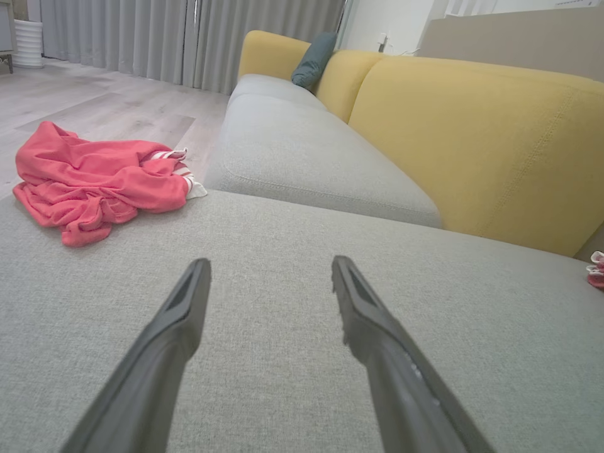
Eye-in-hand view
Could you estimate how much farther the spot at pixel x=424, y=53 is from the camera than the spot at pixel x=592, y=219?
(A) 985 mm
(B) 3936 mm
(C) 493 mm
(D) 1969 mm
=> (A) 985 mm
Could you estimate how much farther the spot at pixel x=369, y=228 is from the camera than the spot at pixel x=258, y=416?
(A) 462 mm
(B) 284 mm
(C) 174 mm
(D) 107 mm
=> (B) 284 mm
Could you estimate how much farther the spot at pixel x=345, y=95 is from the camera than the spot at pixel x=20, y=323?
(A) 6062 mm
(B) 1574 mm
(C) 3088 mm
(D) 11897 mm
=> (B) 1574 mm
What distance separates the spot at pixel x=250, y=413 from the camera?
(A) 738 mm
(B) 188 mm
(C) 1462 mm
(D) 372 mm
=> (B) 188 mm
